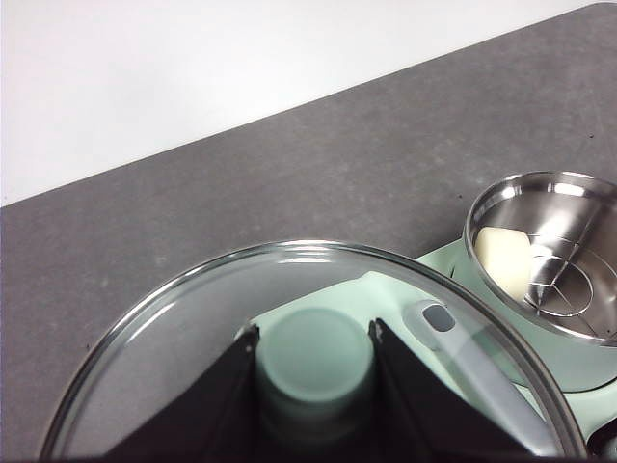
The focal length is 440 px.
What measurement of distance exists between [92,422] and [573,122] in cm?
69.4

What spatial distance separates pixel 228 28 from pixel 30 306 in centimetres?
40.3

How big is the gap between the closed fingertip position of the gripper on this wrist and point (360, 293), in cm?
6.4

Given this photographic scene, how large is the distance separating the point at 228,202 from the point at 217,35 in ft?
0.694

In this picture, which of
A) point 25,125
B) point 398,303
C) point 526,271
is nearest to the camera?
point 398,303

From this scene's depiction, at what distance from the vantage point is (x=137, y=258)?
518 millimetres

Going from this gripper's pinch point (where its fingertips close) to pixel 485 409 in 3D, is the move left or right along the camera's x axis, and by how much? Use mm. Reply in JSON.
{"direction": "right", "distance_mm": 57}

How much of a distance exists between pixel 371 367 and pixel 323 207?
1.488 feet

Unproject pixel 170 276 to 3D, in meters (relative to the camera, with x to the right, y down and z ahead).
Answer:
(-0.165, 0.050, 0.498)

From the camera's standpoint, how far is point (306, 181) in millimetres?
585

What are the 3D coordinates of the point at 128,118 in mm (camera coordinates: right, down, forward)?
(-248, -151, 583)

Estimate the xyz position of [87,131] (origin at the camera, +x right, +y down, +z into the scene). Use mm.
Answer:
(-296, -130, 570)

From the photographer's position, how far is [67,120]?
547 mm

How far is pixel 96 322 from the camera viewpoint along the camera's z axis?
46.4cm

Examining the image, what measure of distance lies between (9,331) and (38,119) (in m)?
0.250

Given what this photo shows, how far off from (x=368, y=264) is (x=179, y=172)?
486 millimetres

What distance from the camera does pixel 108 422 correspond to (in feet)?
0.470

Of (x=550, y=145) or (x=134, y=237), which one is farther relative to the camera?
(x=550, y=145)

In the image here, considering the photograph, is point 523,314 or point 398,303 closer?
point 398,303

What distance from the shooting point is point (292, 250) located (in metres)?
0.190

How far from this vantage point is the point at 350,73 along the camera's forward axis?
70.1cm

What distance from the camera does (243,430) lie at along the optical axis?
3.84 inches

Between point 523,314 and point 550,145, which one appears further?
point 550,145

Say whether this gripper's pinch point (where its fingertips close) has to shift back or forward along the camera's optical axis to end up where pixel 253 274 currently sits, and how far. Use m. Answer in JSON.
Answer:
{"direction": "forward", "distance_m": 0.060}

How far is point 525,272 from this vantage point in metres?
0.335

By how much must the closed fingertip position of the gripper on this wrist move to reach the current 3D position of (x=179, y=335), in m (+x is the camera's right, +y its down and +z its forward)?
(-0.052, 0.009, 0.042)

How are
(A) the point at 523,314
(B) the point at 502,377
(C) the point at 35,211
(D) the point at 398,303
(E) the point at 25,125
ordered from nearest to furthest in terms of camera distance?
1. (B) the point at 502,377
2. (D) the point at 398,303
3. (A) the point at 523,314
4. (E) the point at 25,125
5. (C) the point at 35,211
